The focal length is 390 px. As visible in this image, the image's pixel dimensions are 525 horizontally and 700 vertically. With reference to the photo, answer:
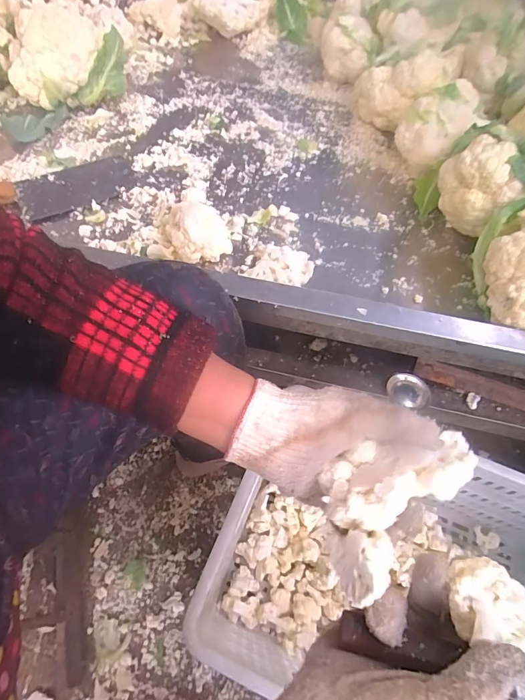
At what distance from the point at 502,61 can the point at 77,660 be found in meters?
1.236

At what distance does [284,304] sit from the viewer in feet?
1.437

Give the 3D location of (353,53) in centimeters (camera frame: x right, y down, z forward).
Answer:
(17.1, -56.6, 76.2)

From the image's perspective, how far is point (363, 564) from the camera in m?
0.249

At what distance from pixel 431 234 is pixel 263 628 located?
0.682 metres

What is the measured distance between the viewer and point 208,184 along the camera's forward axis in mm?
624

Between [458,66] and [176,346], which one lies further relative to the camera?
[458,66]

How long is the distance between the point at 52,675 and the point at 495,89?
48.64 inches

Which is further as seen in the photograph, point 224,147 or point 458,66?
point 458,66

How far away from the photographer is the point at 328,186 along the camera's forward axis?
646 mm

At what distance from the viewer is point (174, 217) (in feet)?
1.688

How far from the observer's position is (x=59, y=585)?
2.124 ft

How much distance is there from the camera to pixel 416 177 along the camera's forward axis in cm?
64.2

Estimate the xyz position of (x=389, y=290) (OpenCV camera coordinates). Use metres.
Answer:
(0.169, -0.080, 0.533)

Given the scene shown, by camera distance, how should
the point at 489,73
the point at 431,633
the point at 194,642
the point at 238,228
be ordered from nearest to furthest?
the point at 431,633 < the point at 194,642 < the point at 238,228 < the point at 489,73

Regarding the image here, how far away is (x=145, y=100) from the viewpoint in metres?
0.751

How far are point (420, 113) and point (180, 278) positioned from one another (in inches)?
19.28

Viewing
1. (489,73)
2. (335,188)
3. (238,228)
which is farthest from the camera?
(489,73)

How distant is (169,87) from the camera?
2.566 ft

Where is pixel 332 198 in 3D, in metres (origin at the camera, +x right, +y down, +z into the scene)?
(0.110, -0.242, 0.630)

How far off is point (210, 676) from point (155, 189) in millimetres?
779

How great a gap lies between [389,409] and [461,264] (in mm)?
383

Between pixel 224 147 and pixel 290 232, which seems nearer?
pixel 290 232
